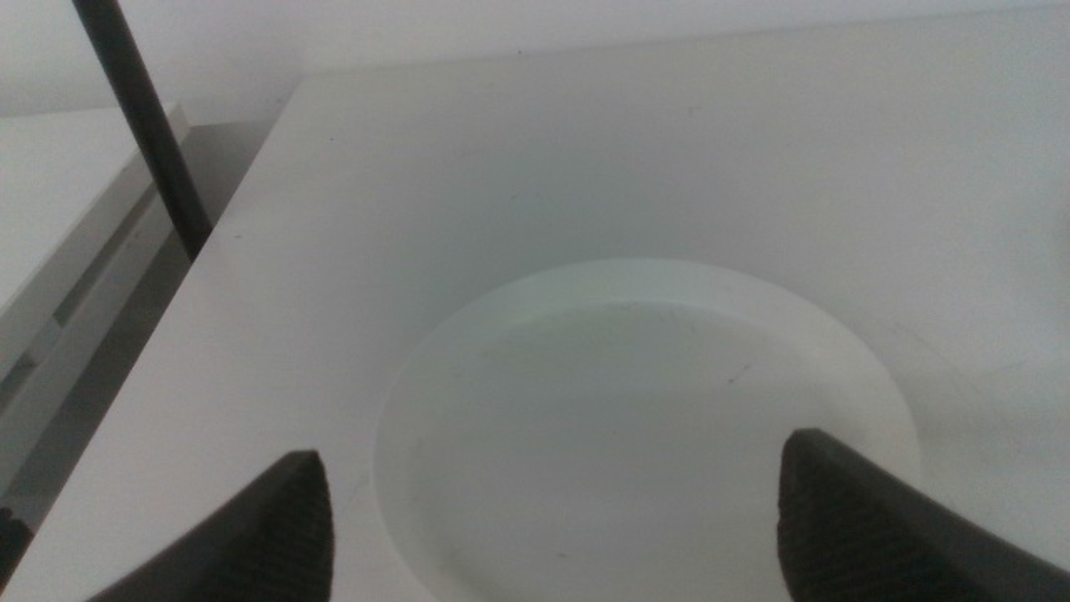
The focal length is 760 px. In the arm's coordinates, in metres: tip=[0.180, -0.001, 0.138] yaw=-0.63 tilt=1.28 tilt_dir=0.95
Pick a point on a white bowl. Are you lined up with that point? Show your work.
White bowl: pixel (644, 437)
Spot straight below the gripper: below the picture
Error right in the picture ≈ 0.032 m
Error up in the picture ≈ 0.115 m
Picture right, in the arm's axes = (cos(yaw), sin(yaw)) = (cos(-0.63), sin(-0.63)) = (0.808, -0.589)
Picture up, in the arm's axes = (-sin(yaw), cos(yaw)) = (0.589, 0.808)
Move = error right * picture right + error up * picture up = 0.032 * (0.808, -0.589) + 0.115 * (0.589, 0.808) = (0.094, 0.074) m
New position = tip + move = (0.180, -0.001) + (0.094, 0.074) = (0.274, 0.073) m
Distance to move = sqrt(0.094^2 + 0.074^2) = 0.120 m
Lined up (within 0.02 m)? 0.120 >= 0.02, so no
